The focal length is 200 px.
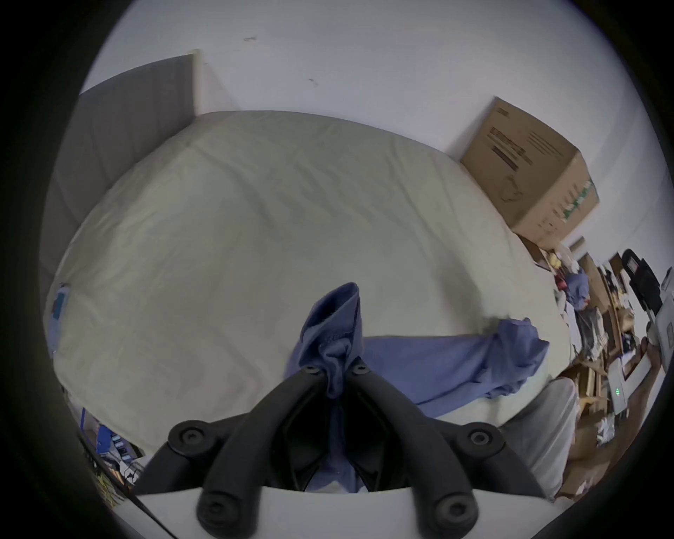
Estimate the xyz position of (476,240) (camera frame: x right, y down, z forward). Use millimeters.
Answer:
(397, -86, 476)

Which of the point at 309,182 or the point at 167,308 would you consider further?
the point at 309,182

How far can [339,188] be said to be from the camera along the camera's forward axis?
433mm

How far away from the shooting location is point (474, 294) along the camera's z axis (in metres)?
0.36

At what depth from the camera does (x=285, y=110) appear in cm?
74.6

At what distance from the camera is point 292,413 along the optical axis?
0.198ft

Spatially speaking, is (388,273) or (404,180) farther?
(404,180)

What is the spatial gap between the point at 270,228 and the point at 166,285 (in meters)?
0.20

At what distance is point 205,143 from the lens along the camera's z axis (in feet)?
1.50

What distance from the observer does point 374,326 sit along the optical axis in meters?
0.28

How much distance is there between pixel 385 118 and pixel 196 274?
3.430 ft

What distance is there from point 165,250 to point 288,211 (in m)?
0.24

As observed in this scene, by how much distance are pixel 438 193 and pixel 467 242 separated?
0.653 ft

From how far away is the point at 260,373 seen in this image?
21.0 cm

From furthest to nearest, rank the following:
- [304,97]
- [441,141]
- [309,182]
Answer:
1. [441,141]
2. [304,97]
3. [309,182]

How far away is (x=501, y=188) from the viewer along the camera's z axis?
66.8 cm

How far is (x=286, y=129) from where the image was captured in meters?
0.59

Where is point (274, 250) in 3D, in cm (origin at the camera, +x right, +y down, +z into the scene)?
(-10.0, -3.2, 30.7)

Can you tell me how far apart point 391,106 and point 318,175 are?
0.72 metres

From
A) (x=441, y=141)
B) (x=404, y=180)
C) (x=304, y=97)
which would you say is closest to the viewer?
(x=404, y=180)

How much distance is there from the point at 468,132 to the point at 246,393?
4.615 feet

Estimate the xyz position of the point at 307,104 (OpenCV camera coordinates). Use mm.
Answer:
(-144, -796, 729)
